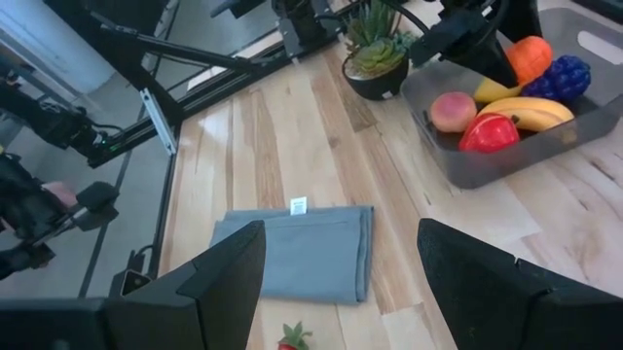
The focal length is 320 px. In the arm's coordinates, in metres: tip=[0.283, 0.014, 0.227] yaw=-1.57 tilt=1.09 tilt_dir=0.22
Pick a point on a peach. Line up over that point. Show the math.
Peach: pixel (451, 110)
Going straight down, the gripper lands: below the image
Offset right in the image ≈ 0.085 m
Offset up in the image ≈ 0.248 m
Image right, in the arm's axes = (cos(yaw), sin(yaw)) = (cos(-1.57), sin(-1.57)) = (0.001, -1.000)
Image up, in the arm's axes = (-sin(yaw), cos(yaw)) = (1.000, 0.001)
Move = offset right × image right + offset up × image up = 0.085 × (0.001, -1.000) + 0.248 × (1.000, 0.001) = (0.248, -0.085) m
Target = tip + move = (0.283, 0.014) + (0.248, -0.085) = (0.531, -0.071) m
Distance to move = √(0.248² + (-0.085)²) = 0.262 m
Lined up already (within 0.02 m)? 0.262 ≥ 0.02, so no
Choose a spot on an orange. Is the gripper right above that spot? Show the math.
Orange: pixel (528, 56)
Going straight down, the gripper lands: below the image
Offset right in the image ≈ 0.157 m
Offset up in the image ≈ 0.231 m
Image right, in the arm's axes = (cos(yaw), sin(yaw)) = (cos(-1.57), sin(-1.57)) = (0.001, -1.000)
Image up, in the arm's axes = (-sin(yaw), cos(yaw)) = (1.000, 0.001)
Move = offset right × image right + offset up × image up = 0.157 × (0.001, -1.000) + 0.231 × (1.000, 0.001) = (0.231, -0.157) m
Target = tip + move = (0.283, 0.014) + (0.231, -0.157) = (0.514, -0.143) m
Distance to move = √(0.231² + (-0.157)²) = 0.279 m
Lined up (within 0.02 m)? 0.279 ≥ 0.02, so no
